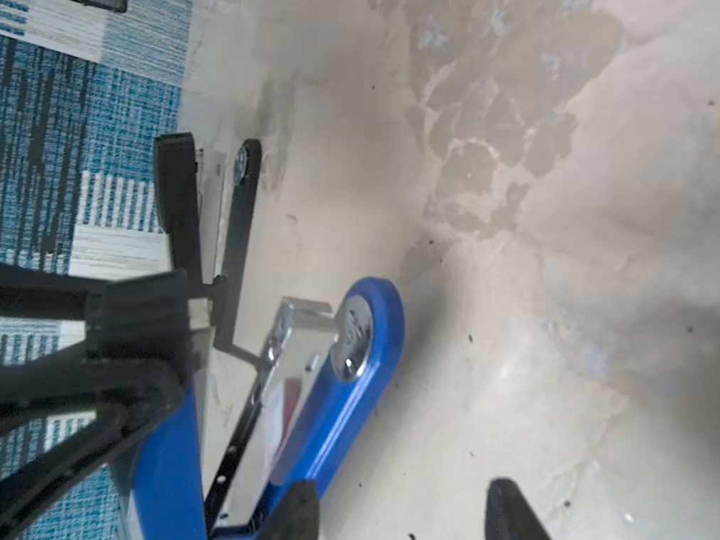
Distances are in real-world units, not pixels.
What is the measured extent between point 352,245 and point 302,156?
0.290ft

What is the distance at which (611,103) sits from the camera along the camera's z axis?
12.2cm

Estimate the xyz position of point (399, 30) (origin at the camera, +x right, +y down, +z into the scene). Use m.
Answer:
(0.019, -0.104, 0.215)

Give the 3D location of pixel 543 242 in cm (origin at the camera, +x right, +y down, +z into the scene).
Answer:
(5.5, -0.8, 13.9)

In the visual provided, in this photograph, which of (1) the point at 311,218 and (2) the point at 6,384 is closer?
(2) the point at 6,384

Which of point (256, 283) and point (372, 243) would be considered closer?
point (372, 243)

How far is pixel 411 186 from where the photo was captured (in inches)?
7.80

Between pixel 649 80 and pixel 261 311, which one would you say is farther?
pixel 261 311

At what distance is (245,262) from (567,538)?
291 mm

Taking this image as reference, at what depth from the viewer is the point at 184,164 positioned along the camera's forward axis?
0.343 m

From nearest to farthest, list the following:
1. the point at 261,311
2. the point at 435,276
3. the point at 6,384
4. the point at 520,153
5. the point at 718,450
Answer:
the point at 718,450
the point at 6,384
the point at 520,153
the point at 435,276
the point at 261,311

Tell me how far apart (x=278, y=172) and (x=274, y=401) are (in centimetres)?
19.4

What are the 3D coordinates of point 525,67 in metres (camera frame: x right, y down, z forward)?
(0.054, -0.062, 0.149)

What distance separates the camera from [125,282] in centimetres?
13.9

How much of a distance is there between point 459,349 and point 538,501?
0.050 m

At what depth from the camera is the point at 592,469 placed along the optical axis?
0.401 ft

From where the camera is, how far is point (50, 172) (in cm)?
67.6

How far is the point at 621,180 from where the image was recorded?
4.68 inches

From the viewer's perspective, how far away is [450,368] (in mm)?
171

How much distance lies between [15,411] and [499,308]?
0.431 feet

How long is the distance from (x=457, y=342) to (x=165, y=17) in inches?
29.35

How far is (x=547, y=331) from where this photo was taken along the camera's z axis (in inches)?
5.35

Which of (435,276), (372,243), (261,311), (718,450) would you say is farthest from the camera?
(261,311)
